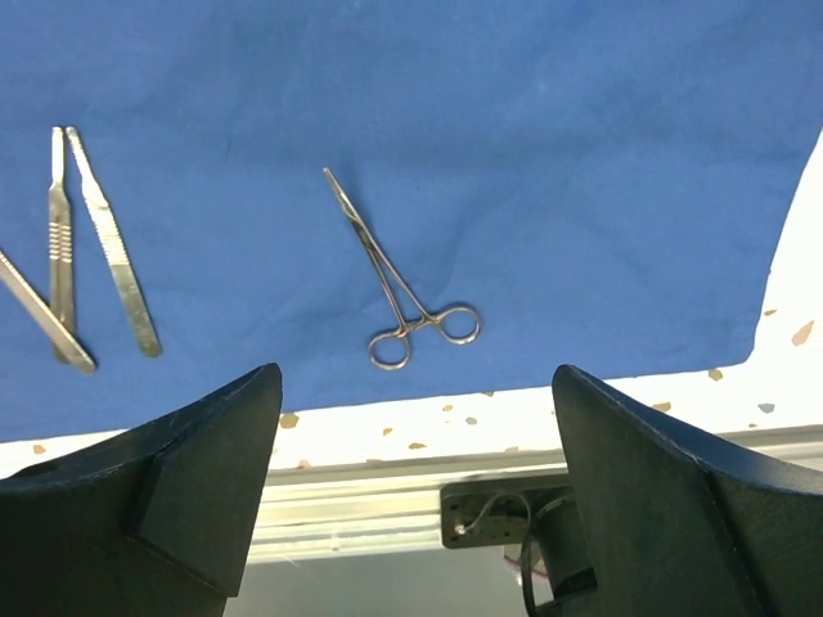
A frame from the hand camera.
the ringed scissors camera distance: 0.277m
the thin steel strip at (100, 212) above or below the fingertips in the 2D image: Above
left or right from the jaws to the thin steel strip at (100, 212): Left
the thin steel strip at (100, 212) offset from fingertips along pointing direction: 0.105m
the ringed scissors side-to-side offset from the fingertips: Right by 0.009m
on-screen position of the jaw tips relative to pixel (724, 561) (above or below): Above
